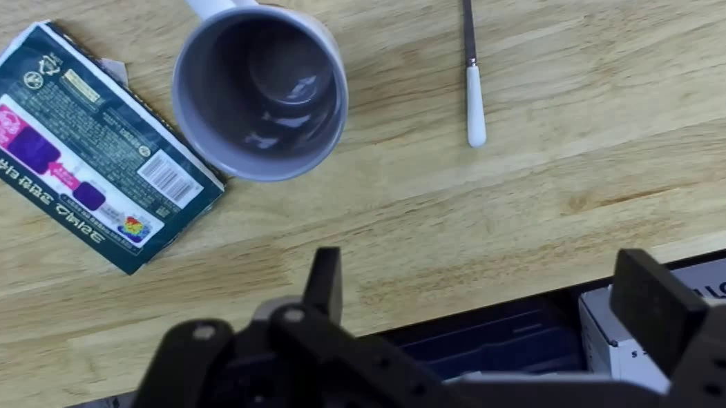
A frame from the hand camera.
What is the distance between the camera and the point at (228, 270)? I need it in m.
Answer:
It's about 0.434 meters away.
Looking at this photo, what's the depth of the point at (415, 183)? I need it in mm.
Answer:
401 millimeters or so.
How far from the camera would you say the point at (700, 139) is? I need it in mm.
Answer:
It's about 386 millimeters away.
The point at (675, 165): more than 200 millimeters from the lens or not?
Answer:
Yes
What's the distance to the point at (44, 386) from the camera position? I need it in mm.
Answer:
Roughly 493 millimeters.
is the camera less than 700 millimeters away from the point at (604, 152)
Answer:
Yes
